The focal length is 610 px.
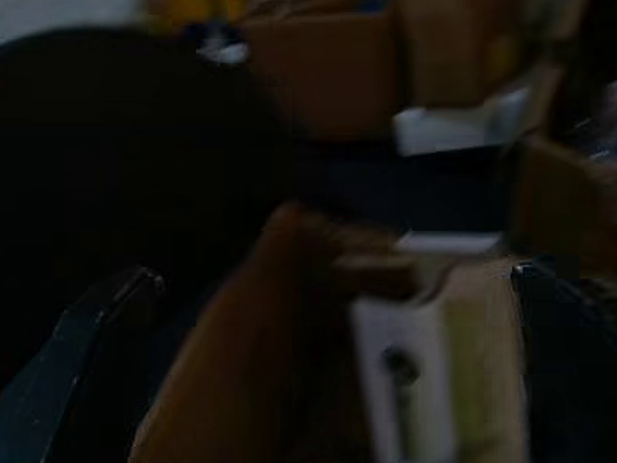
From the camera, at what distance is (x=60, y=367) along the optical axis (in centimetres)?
7.7

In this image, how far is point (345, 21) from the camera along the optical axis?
0.938 metres

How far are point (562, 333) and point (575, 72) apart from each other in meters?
0.719

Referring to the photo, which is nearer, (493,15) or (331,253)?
(331,253)

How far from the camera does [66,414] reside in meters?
0.070

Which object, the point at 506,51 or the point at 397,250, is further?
the point at 506,51

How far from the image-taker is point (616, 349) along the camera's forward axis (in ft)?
0.264

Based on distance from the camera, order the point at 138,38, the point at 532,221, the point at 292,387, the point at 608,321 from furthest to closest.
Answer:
the point at 532,221 > the point at 292,387 > the point at 138,38 > the point at 608,321

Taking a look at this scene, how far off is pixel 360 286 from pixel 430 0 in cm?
65.0

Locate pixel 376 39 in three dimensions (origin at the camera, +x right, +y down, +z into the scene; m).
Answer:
(0.107, -0.299, 0.944)

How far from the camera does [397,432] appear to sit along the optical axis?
15.59 inches

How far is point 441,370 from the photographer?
367 mm

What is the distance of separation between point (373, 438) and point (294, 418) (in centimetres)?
6.1

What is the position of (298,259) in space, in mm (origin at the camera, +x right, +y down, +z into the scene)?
(-6, 18, 407)

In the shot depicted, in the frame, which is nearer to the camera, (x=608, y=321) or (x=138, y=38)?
(x=608, y=321)

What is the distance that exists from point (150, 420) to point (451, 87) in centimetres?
76.6

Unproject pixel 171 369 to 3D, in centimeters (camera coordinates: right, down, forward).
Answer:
(-7.8, 7.8, 35.0)

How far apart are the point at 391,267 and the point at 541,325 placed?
267 mm

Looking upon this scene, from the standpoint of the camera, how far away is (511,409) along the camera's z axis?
14.37 inches

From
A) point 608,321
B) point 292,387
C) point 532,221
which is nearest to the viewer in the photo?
point 608,321

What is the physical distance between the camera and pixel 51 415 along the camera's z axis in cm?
7.0

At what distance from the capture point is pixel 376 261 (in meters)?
0.373

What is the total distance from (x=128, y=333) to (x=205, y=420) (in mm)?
283
